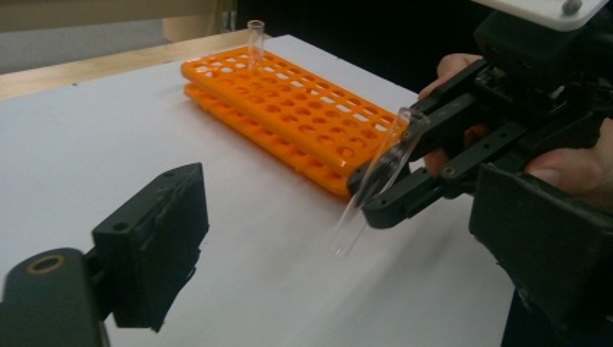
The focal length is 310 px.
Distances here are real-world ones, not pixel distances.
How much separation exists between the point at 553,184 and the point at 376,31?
1093 mm

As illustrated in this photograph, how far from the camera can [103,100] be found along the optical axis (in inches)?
14.19

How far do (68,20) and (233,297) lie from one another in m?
1.59

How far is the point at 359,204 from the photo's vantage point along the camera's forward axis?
0.558 feet

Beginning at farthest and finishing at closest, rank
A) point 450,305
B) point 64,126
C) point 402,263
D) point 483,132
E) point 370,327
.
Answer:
1. point 64,126
2. point 402,263
3. point 450,305
4. point 370,327
5. point 483,132

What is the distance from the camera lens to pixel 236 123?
0.34m

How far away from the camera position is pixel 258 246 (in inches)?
9.90

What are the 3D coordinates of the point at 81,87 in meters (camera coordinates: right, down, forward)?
(-0.269, -0.103, 0.372)

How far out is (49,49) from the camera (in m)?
1.77

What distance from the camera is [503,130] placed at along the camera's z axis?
162 mm

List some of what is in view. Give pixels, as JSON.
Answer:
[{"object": "clear glass test tube", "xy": [376, 175]}]

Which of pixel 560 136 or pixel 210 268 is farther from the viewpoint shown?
pixel 210 268

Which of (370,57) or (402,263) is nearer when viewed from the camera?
(402,263)

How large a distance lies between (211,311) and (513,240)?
0.19 metres

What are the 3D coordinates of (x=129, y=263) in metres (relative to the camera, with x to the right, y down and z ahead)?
(-0.035, 0.018, 0.062)

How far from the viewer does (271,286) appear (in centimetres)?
22.8

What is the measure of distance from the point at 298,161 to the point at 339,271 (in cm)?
11.3

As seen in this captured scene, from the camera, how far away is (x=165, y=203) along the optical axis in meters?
0.07
